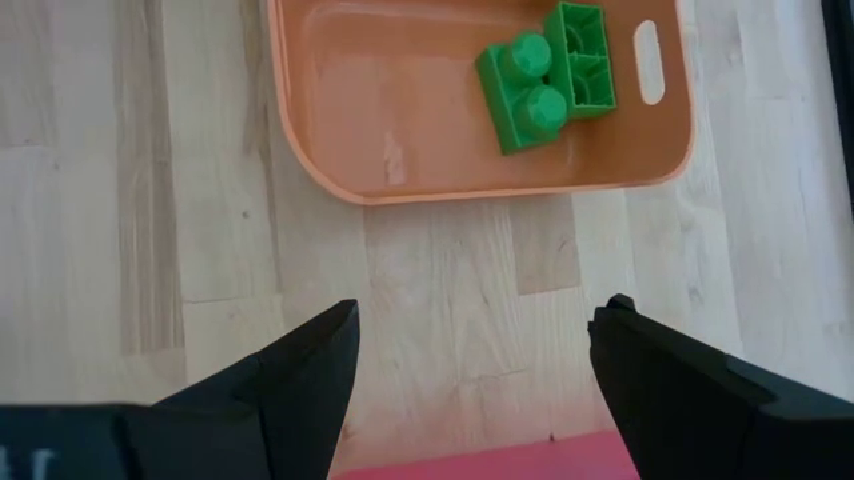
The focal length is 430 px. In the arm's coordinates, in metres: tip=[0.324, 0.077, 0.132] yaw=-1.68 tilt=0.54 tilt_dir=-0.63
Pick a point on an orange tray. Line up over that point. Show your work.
Orange tray: pixel (387, 122)
Spot straight below the gripper: (377, 298)
Error right in the picture ≈ 0.003 m
Error up in the picture ≈ 0.100 m
Picture right, in the arm's axes = (cos(yaw), sin(yaw)) = (cos(-1.68), sin(-1.68)) = (-0.109, -0.994)
Picture up, in the arm's axes = (-sin(yaw), cos(yaw)) = (0.994, -0.109)
Move = error right × picture right + error up × picture up = 0.003 × (-0.109, -0.994) + 0.100 × (0.994, -0.109) = (0.099, -0.014) m
New position = tip + move = (0.324, 0.077) + (0.099, -0.014) = (0.423, 0.063) m
Distance to move = √(0.099² + (-0.014)²) = 0.100 m
Lined up already (within 0.02 m)? 0.100 ≥ 0.02, so no
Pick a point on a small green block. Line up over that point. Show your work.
Small green block: pixel (526, 104)
Spot straight below the gripper: (377, 298)
Error right in the picture ≈ 0.076 m
Error up in the picture ≈ 0.108 m
Picture right, in the arm's axes = (cos(yaw), sin(yaw)) = (cos(-1.68), sin(-1.68)) = (-0.109, -0.994)
Picture up, in the arm's axes = (-sin(yaw), cos(yaw)) = (0.994, -0.109)
Move = error right × picture right + error up × picture up = 0.076 × (-0.109, -0.994) + 0.108 × (0.994, -0.109) = (0.099, -0.087) m
New position = tip + move = (0.324, 0.077) + (0.099, -0.087) = (0.423, -0.010) m
Distance to move = √(0.099² + (-0.087)²) = 0.132 m
Lined up already (within 0.02 m)? 0.132 ≥ 0.02, so no
